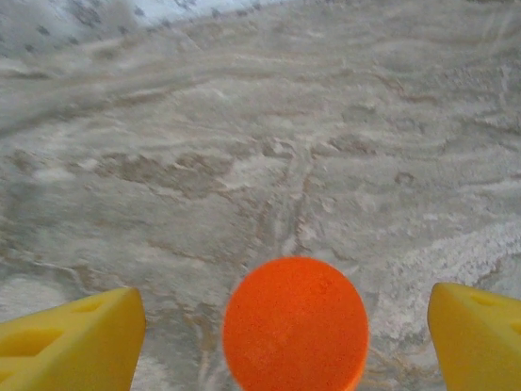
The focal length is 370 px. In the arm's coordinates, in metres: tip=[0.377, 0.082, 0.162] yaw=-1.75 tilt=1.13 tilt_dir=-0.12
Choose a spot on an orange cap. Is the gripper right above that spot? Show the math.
Orange cap: at (296, 327)
Spot straight below the gripper: (296, 335)
Gap right in the picture ≈ 0.001 m
Gap up in the picture ≈ 0.002 m
Picture right, in the arm's axes = (cos(yaw), sin(yaw)) = (cos(-1.75), sin(-1.75)) = (-0.178, -0.984)
Picture up, in the arm's axes = (-sin(yaw), cos(yaw)) = (0.984, -0.178)
Move = gap right * picture right + gap up * picture up = 0.001 * (-0.178, -0.984) + 0.002 * (0.984, -0.178) = (0.002, -0.001) m
Goal = tip + move = (0.377, 0.082) + (0.002, -0.001) = (0.379, 0.081) m
Length of the move = sqrt(0.002^2 + (-0.001)^2) = 0.002 m
Lined up (within 0.02 m)? 0.002 < 0.02, so yes
